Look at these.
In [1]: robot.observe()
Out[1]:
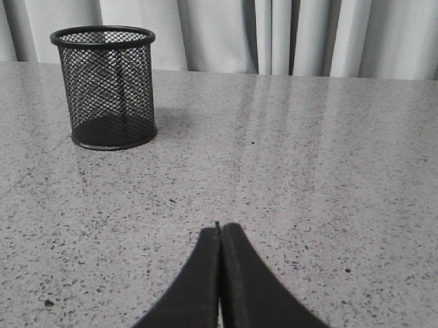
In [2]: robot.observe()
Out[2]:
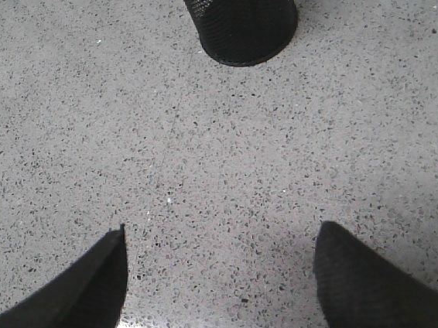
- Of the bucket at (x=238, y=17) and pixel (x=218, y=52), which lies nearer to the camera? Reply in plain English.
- The bucket at (x=238, y=17) is closer.
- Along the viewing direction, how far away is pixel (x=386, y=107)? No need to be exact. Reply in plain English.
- That's 26 cm.
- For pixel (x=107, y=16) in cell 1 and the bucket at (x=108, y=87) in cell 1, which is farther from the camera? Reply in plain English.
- My answer is pixel (x=107, y=16) in cell 1.
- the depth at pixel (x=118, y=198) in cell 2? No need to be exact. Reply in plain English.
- I'd say 29 cm.
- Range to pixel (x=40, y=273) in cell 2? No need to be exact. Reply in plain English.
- Approximately 28 cm.
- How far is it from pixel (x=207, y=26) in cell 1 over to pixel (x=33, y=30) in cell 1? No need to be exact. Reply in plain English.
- Looks like 28 cm.
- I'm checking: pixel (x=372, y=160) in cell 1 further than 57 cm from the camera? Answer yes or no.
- No.
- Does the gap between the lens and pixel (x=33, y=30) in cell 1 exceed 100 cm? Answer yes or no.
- No.
